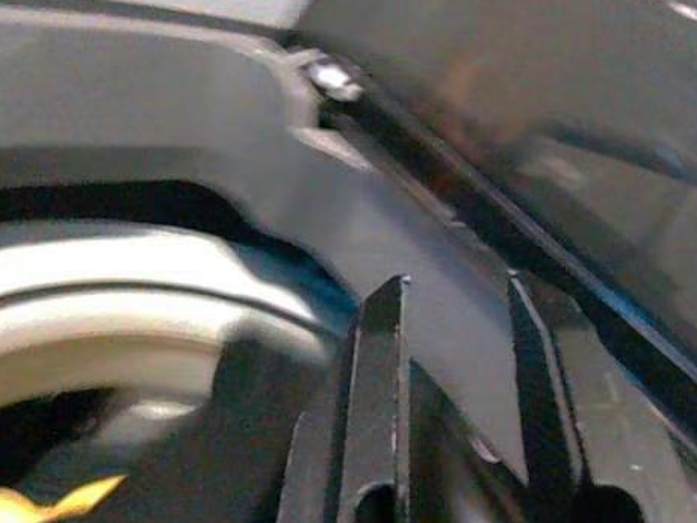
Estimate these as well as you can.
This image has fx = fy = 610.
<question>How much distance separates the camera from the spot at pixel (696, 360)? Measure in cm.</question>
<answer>about 26.4 cm</answer>
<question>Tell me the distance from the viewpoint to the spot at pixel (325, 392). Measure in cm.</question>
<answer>about 8.0 cm</answer>
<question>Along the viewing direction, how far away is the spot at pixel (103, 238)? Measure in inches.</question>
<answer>about 14.0 in</answer>
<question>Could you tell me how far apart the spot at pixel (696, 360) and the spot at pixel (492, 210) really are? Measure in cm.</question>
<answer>about 11.8 cm</answer>
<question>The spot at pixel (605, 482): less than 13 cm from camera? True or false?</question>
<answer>true</answer>
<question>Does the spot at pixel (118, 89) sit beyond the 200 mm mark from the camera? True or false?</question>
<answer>true</answer>
